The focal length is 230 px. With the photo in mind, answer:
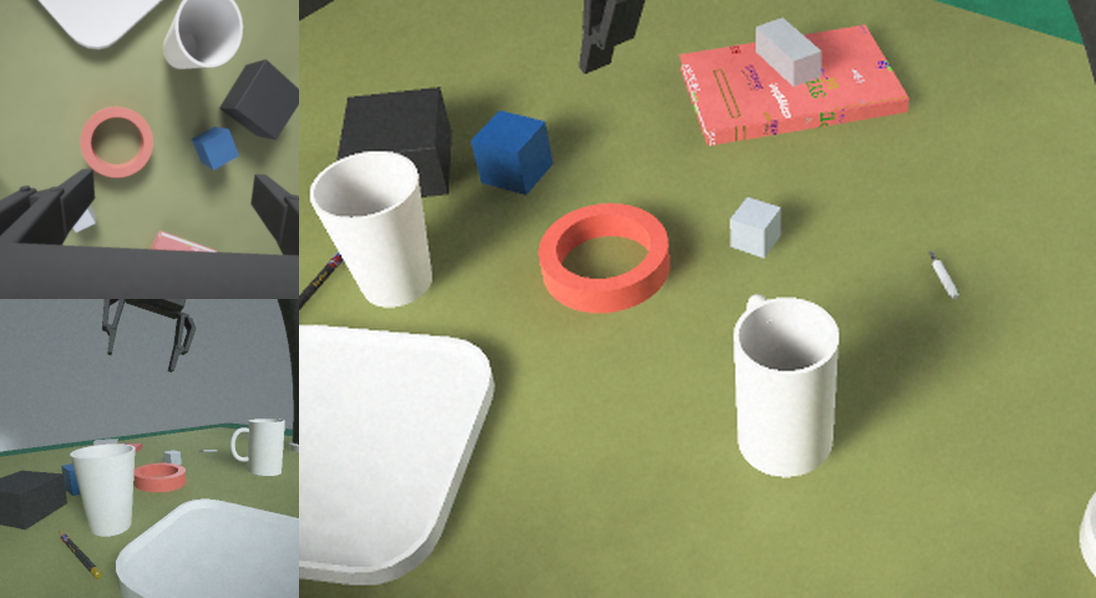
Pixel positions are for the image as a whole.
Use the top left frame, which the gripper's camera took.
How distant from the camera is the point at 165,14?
347mm

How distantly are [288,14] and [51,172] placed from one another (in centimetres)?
45.7

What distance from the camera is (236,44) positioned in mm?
269

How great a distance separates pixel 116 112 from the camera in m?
0.336

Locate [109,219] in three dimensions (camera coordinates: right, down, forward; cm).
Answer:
(-6.5, 11.6, 38.8)

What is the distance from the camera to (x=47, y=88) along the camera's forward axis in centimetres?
33.7

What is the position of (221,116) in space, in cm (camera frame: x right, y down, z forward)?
(12.4, -5.6, 39.2)

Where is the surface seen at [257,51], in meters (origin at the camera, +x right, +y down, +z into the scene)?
(0.180, -0.163, 0.383)

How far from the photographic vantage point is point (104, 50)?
1.120 ft

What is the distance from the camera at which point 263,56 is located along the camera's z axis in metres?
0.387

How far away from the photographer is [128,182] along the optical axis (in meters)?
0.383

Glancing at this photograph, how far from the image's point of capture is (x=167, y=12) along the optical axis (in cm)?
34.7

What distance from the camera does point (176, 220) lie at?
1.352ft
